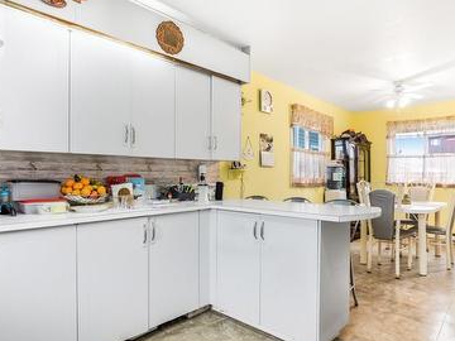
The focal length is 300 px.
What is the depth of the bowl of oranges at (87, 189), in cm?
209.4
